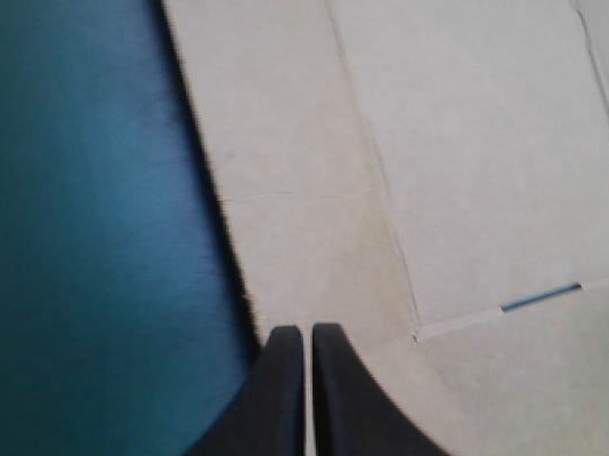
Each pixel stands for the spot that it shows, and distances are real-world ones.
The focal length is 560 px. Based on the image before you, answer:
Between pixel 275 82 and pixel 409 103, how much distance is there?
8.5 centimetres

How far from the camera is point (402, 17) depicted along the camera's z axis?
351 mm

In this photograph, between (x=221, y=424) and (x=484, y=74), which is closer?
(x=221, y=424)

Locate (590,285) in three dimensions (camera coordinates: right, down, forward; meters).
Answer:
(0.182, 0.037, 0.365)

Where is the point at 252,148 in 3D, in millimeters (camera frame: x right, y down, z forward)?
(-29, -44, 312)

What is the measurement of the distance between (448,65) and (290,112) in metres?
0.111

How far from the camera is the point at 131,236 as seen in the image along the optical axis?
11.37 inches

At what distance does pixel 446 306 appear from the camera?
0.334m

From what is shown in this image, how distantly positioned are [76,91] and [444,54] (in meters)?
0.219

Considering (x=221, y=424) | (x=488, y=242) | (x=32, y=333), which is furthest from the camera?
(x=488, y=242)

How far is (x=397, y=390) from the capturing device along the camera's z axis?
12.54 inches

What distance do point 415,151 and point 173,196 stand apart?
0.481 ft

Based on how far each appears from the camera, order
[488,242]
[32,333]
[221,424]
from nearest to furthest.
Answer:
1. [221,424]
2. [32,333]
3. [488,242]

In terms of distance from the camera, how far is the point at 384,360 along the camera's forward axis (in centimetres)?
31.9

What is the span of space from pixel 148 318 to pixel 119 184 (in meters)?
0.071

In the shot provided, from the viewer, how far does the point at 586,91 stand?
38.5 centimetres

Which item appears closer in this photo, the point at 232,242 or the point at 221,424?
the point at 221,424

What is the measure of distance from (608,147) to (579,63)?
0.199ft

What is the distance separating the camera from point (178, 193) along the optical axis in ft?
0.979

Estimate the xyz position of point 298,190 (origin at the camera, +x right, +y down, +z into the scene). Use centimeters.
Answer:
(-0.4, -2.1, 31.7)

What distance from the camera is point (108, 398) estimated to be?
0.276m

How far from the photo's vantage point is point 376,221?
328 millimetres

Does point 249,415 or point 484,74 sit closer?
point 249,415
